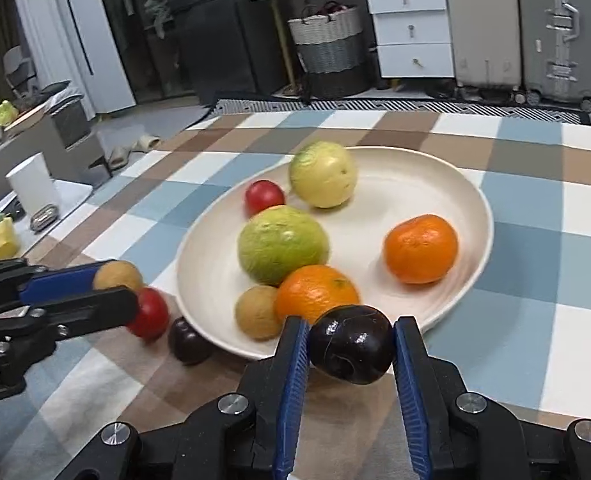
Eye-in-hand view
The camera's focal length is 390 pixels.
What's the z-distance of the dark plum at (352, 346) from the camera?
Answer:
4.3 inches
Is the surface at (421, 406) further away from the camera than the surface at (91, 77)? Return a boolean.
Answer:
false
Tell me how far it is between the surface at (31, 96) and the dark plum at (352, 346).
Answer:
83.0 inches
If you measured from the camera, would the surface at (377, 89) or the surface at (497, 38) be closer?
Answer:
the surface at (497, 38)
Check whether the surface at (31, 96) lies at a greater depth than the surface at (439, 233). Return a boolean.
Answer:
true
How far does the surface at (469, 413) lie from the point of view of this shot?
Answer:
2.8 inches
